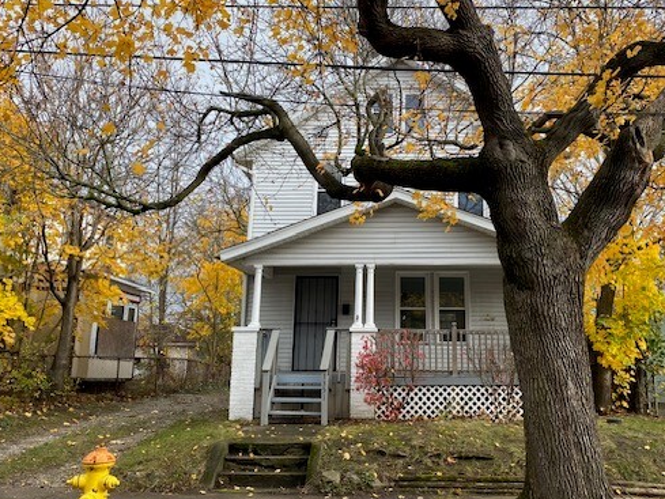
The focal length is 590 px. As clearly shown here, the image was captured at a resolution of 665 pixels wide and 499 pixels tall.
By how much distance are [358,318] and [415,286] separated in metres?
2.53

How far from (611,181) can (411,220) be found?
7.33 metres

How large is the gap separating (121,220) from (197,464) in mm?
8443

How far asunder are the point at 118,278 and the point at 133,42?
16.7 metres

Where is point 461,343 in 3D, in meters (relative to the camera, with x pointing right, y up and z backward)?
(2.70, -1.95, -12.14)

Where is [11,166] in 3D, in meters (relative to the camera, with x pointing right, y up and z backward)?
(-6.29, 1.64, -11.91)

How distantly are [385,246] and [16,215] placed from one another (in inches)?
347

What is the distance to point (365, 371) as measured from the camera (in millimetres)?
11715

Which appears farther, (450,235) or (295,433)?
(450,235)

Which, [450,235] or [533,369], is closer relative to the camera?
[533,369]

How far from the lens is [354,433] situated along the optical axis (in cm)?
1014

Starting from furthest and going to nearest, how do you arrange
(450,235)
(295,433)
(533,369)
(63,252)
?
(63,252) > (450,235) > (295,433) > (533,369)

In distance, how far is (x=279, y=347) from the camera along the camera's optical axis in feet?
47.1

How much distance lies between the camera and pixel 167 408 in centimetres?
1630

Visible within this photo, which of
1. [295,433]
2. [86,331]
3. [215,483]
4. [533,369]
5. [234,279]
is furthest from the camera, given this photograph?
[234,279]

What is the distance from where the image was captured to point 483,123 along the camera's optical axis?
594 cm

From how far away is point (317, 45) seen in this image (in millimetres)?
6926

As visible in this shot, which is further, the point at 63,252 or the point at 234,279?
the point at 234,279

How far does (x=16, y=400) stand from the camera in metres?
14.5

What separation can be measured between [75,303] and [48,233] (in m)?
2.16

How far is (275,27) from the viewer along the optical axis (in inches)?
318

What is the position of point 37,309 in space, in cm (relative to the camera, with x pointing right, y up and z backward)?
(-868, -176, -1796)

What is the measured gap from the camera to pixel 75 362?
19.0 m
